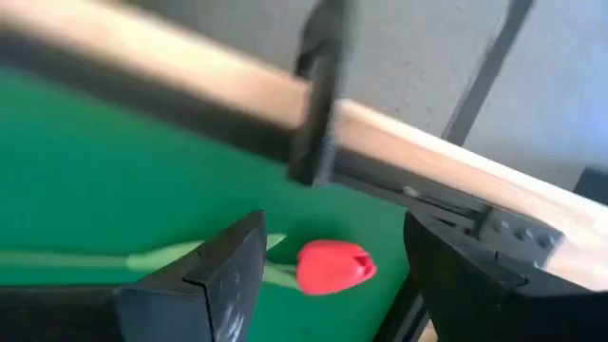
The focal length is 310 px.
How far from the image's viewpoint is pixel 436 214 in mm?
191

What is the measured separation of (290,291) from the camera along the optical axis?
21.1cm

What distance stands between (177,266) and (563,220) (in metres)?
0.241

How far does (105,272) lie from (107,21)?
0.487 feet

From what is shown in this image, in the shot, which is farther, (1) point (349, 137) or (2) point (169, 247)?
(2) point (169, 247)

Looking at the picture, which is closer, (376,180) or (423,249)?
(423,249)

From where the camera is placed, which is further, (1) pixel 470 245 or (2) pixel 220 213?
(2) pixel 220 213

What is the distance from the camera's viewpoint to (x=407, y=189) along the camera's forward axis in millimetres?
184

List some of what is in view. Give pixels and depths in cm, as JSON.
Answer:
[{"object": "red bud", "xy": [332, 268], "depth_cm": 18.4}, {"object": "dark frame bar", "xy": [318, 95], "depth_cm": 14.1}]

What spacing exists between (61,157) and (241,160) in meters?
0.100

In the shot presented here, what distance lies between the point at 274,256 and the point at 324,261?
3.6cm

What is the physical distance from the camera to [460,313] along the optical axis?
72 mm

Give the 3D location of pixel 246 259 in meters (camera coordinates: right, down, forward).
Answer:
(-0.016, 0.023, 0.080)

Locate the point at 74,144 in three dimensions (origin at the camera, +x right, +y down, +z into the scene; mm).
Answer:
(-130, -16, 169)

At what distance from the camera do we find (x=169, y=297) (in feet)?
0.151

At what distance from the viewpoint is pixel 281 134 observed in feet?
0.562

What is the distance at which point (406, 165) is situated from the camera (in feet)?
0.584

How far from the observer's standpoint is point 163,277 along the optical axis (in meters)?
0.061
